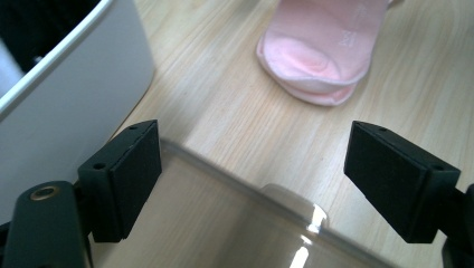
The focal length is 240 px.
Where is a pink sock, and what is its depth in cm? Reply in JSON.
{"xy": [319, 55], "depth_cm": 18.9}
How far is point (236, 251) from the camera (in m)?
0.138
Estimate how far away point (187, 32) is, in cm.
19.2
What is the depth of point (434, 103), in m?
0.178
